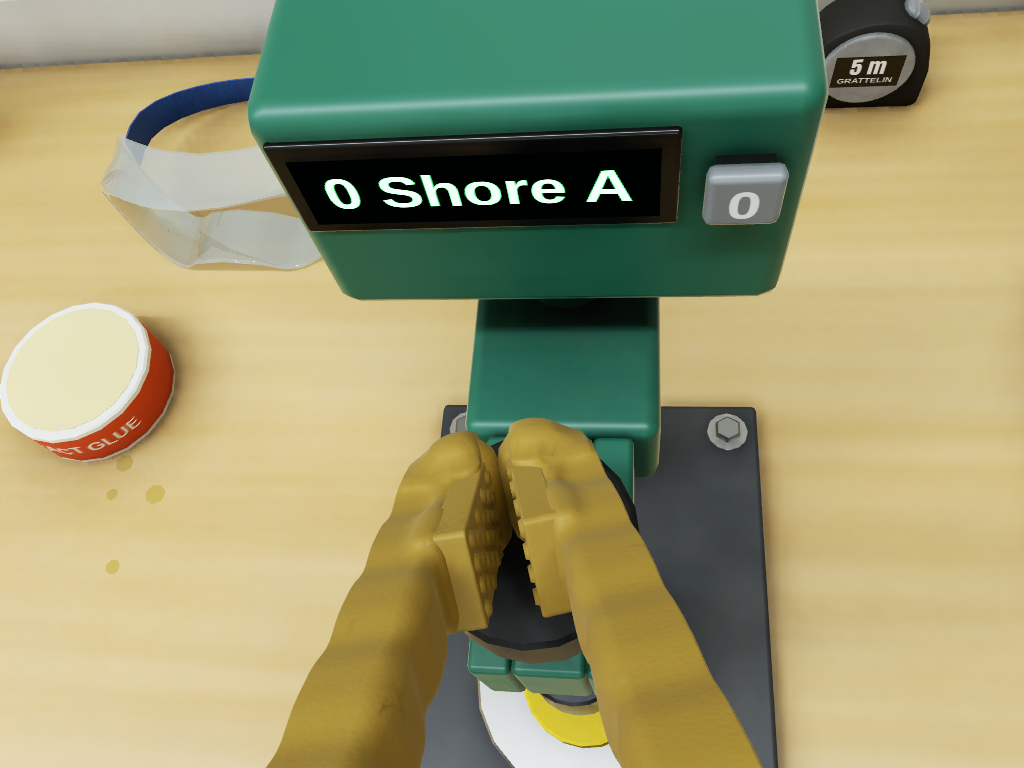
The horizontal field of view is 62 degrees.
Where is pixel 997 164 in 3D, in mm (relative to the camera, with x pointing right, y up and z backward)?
(292, 132, -513)

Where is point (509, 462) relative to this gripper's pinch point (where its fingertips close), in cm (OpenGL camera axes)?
(0.1, 0.6, 1.2)

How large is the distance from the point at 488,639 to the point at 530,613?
0.01m

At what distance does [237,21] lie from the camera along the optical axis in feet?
2.03

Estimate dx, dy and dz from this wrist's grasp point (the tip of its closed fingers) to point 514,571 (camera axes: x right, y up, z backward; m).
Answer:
(0.002, -0.019, -0.010)

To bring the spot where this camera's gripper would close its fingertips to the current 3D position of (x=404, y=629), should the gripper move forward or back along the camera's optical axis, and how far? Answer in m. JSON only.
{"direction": "back", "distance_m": 0.057}

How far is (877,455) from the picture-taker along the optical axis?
44.3 cm

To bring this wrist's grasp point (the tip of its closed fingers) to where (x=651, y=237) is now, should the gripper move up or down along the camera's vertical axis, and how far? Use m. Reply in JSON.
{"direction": "up", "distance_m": 0.056}

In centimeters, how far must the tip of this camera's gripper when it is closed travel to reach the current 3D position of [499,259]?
6.7

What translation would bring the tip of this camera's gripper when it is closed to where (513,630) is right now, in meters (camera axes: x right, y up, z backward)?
(0.002, -0.030, -0.004)

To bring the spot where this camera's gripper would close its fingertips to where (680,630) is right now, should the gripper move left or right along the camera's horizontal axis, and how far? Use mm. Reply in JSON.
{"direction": "right", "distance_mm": 21}

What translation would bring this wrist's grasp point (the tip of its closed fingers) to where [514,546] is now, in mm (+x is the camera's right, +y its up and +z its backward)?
(2, -14, -12)

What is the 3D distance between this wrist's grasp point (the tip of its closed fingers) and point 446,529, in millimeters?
36

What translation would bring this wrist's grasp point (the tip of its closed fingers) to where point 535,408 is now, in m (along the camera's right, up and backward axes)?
(0.008, 0.014, -0.087)

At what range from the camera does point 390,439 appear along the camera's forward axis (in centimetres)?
48.4

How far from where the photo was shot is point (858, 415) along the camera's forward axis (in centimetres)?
45.4

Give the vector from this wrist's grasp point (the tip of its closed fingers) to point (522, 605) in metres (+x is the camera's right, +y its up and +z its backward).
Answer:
(0.004, -0.025, -0.006)

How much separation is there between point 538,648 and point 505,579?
1.6cm

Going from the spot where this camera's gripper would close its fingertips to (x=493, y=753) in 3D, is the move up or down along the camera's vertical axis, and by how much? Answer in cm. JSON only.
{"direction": "down", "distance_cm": 14.9}
